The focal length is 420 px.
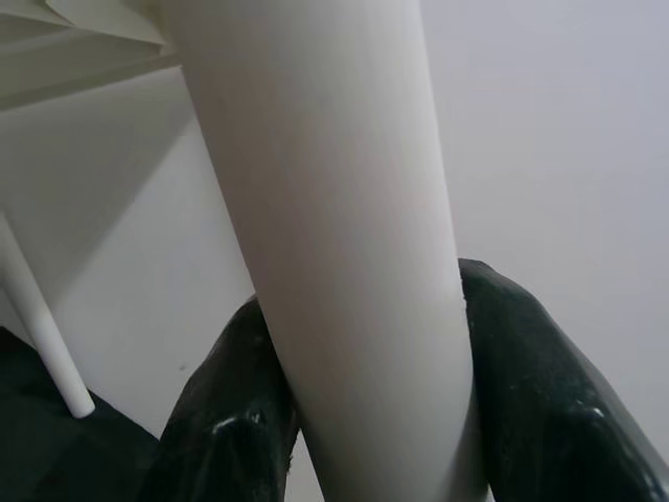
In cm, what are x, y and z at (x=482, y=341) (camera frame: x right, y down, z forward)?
(2.3, 1.5, 6.7)

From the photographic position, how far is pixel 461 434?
67 mm

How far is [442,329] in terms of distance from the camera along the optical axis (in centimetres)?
6.2

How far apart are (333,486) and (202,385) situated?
0.096ft

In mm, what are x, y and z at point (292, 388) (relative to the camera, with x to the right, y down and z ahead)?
(-7, 23, 69)

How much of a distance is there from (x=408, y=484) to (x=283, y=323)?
0.03 m

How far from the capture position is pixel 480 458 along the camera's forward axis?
70 mm

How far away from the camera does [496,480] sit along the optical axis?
0.216ft

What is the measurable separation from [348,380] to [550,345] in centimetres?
3.0

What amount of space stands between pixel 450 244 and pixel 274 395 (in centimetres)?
3.5

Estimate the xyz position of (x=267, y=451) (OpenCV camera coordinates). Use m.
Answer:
(-0.010, 0.029, 0.060)

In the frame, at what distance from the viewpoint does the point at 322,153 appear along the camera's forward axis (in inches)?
2.14

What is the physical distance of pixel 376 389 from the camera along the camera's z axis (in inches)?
2.37

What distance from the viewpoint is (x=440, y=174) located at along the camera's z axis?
65mm

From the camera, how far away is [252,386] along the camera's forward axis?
2.44 inches

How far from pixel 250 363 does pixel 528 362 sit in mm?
41

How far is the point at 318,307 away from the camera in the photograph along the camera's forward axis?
0.06 m
